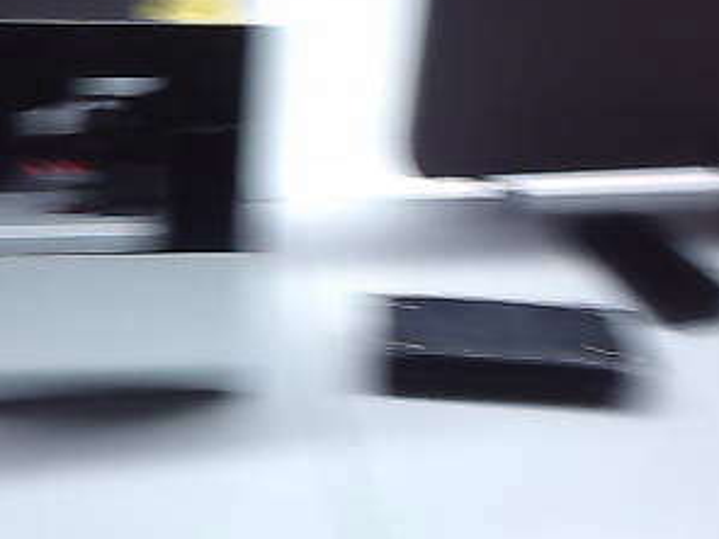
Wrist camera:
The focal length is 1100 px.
1. At what distance from the camera does the point at x=426, y=144 appear? Answer in cm.
92.5
2. Length of the straight line joining the point at x=428, y=100 and the point at x=309, y=353? Answer in cm.
27.1
3. Is the point at x=606, y=523 at less than 50 cm from the camera? Yes or no?
No.
